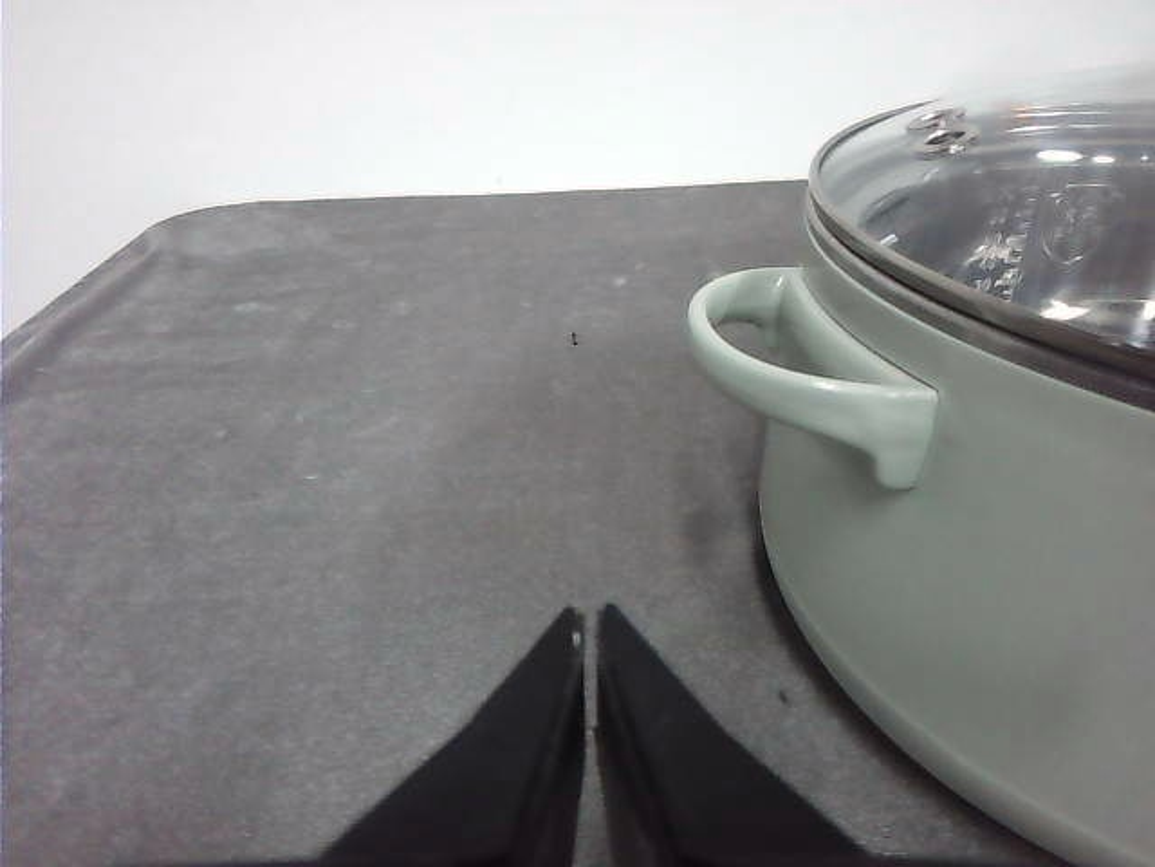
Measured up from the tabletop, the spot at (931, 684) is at 4.9 cm.
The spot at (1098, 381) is 13.8 cm above the tabletop.
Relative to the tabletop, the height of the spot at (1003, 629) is 7.7 cm.
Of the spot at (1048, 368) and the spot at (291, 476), the spot at (291, 476) is lower.
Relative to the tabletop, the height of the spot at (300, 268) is 0.0 cm.
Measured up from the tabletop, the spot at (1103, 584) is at 10.0 cm.
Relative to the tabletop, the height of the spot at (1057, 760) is 5.2 cm.
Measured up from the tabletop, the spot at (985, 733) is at 4.6 cm.
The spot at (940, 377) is 12.8 cm above the tabletop.
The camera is 21.2 cm above the tabletop.
